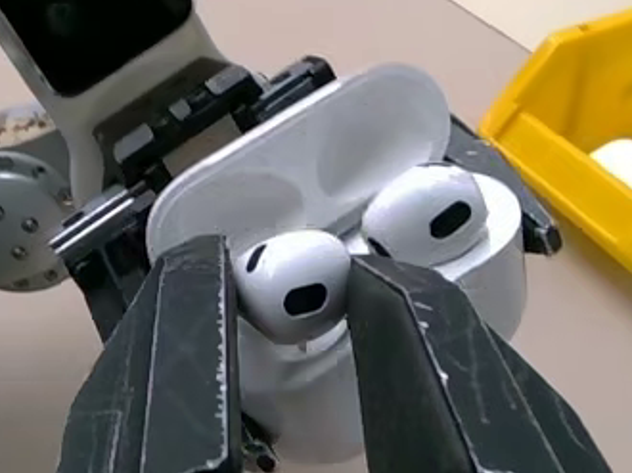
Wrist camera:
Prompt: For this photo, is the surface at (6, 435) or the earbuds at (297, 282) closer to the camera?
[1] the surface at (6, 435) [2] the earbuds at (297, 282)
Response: 2

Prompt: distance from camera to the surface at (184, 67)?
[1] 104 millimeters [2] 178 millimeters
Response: 2

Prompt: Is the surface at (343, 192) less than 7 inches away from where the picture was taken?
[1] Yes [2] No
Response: 1

